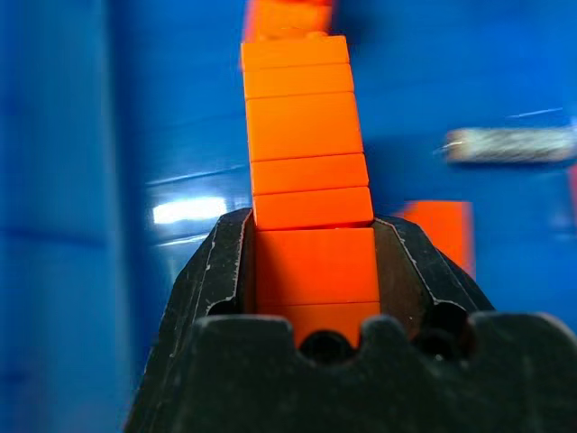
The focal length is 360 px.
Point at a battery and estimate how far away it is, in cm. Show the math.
Pixel: (470, 144)
Edge pixels: (509, 129), (510, 162)
Size in the image = √((510 − 509)² + (162 − 129)²) = 33 px
Real size ≈ 1.3 cm
Distance from the camera = focal length × real size / size in the image = 360 × 1.3 / 33 = 14.2 cm
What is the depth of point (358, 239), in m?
0.09
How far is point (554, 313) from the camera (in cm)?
13.6
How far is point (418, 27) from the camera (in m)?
0.17
